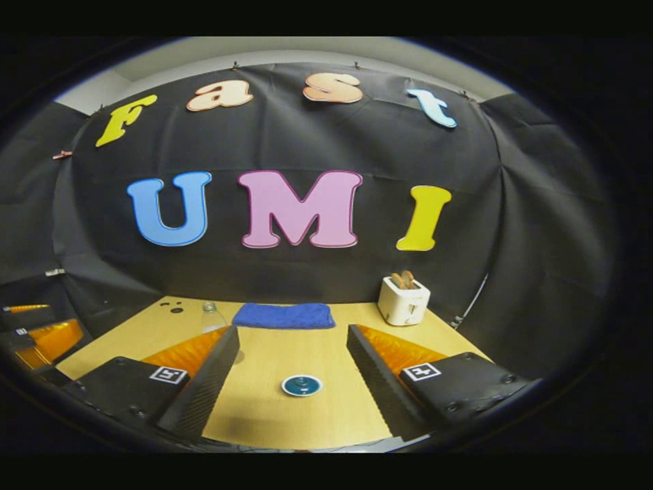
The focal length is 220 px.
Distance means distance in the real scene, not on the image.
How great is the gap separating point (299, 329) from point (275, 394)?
34.3 cm

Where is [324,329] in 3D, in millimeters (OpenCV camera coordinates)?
(0, 348, 738)

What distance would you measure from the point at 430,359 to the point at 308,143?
2.455 feet

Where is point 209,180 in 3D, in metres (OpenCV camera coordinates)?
(-0.392, -0.258, 0.641)

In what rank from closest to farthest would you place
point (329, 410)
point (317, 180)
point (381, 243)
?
point (329, 410) < point (317, 180) < point (381, 243)

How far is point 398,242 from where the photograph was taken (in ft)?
2.625

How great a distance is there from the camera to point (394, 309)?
0.726 metres

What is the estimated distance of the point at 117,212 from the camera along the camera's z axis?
22.91 inches

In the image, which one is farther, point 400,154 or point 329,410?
point 400,154

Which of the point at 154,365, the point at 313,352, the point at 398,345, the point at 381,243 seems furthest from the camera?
the point at 381,243

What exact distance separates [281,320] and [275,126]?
794 millimetres

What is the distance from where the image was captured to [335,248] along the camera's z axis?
778mm

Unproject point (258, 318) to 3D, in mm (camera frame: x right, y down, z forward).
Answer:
(-250, 317, 746)

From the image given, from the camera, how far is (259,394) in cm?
38.2

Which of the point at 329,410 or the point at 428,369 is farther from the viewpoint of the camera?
the point at 329,410

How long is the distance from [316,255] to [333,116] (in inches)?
22.89

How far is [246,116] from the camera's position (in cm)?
60.2

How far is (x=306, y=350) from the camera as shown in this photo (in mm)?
603

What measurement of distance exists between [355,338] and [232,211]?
68.1 centimetres

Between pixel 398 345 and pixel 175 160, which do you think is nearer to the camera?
pixel 398 345

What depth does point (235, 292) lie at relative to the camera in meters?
0.777

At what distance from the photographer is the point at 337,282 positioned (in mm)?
824

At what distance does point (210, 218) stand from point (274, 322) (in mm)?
486
